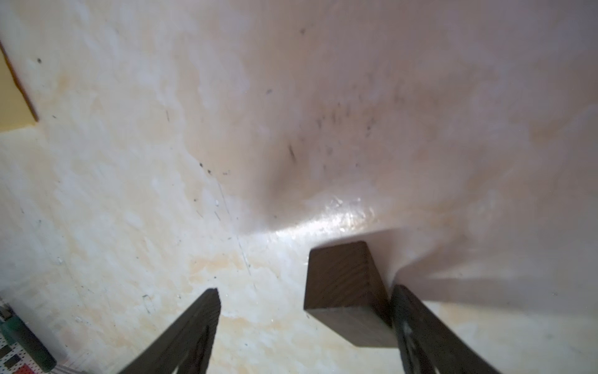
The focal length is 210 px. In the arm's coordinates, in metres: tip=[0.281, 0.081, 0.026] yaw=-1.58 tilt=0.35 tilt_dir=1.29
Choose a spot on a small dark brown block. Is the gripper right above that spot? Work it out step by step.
Small dark brown block: pixel (345, 291)
Where the gripper would land: (300, 302)
Gap right in the image ≈ 0.020 m
Gap up in the image ≈ 0.011 m
Image right, in the arm's axes = (cos(yaw), sin(yaw)) = (cos(-1.58), sin(-1.58)) = (-0.009, -1.000)
Image up, in the arm's axes = (-sin(yaw), cos(yaw)) = (1.000, -0.009)
Move = gap right × image right + gap up × image up = 0.020 × (-0.009, -1.000) + 0.011 × (1.000, -0.009) = (0.011, -0.020) m
New position = tip + move = (0.281, 0.081) + (0.011, -0.020) = (0.292, 0.061) m
Distance to move = √(0.011² + (-0.020)²) = 0.023 m
Lined up (within 0.02 m)? 0.023 ≥ 0.02, so no
